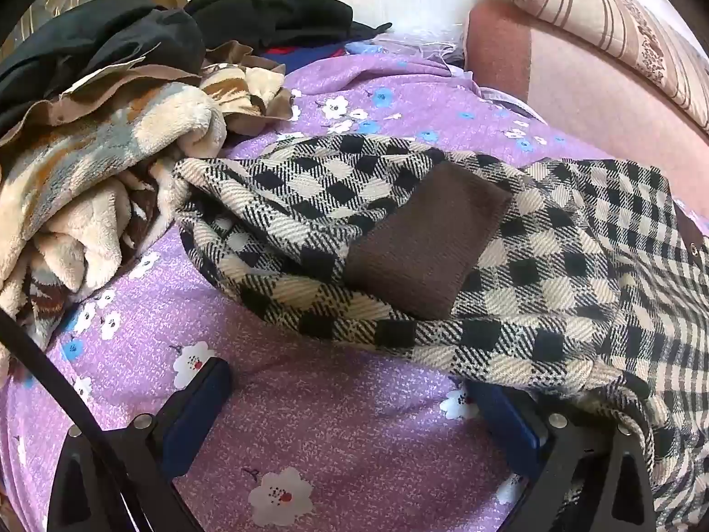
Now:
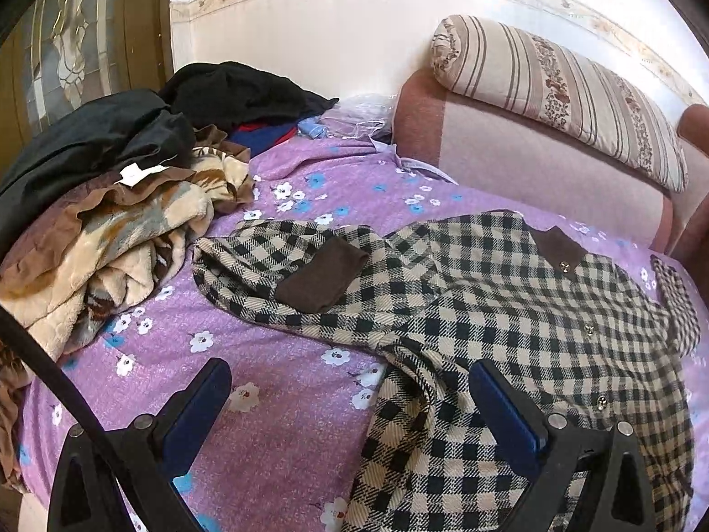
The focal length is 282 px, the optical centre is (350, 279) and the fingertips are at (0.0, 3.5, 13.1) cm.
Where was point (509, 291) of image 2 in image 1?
[660, 277]
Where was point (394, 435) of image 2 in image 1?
out of view
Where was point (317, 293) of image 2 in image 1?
[433, 270]
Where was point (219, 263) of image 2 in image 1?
[222, 205]
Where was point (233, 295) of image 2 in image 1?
[248, 272]
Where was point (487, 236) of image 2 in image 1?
[636, 194]
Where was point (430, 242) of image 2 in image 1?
[573, 191]
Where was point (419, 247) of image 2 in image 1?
[560, 197]
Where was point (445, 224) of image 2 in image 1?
[586, 168]
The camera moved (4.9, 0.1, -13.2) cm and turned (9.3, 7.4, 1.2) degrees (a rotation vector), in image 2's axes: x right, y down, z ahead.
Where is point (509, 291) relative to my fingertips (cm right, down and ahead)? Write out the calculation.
In image 1: (660, 277)
Lens distortion: too large to triangulate
Depth ≈ 27.6 cm
Right of the camera ≈ 17.5 cm
Down from the camera ≈ 1.3 cm
Offset = (right, down, depth) - fingertips = (17.5, 1.3, 27.6) - (0.0, 3.5, 13.1) = (17.5, -2.2, 14.5) cm
Between the fingers? no
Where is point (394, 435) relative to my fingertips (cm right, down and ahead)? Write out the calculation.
In image 1: out of view, so can't triangulate
Depth ≈ 15.4 cm
Right of the camera ≈ 2.7 cm
Down from the camera ≈ 9.6 cm
Offset = (right, down, depth) - fingertips = (2.7, 9.6, 15.4) - (0.0, 3.5, 13.1) = (2.7, 6.1, 2.3) cm
Between the fingers? no
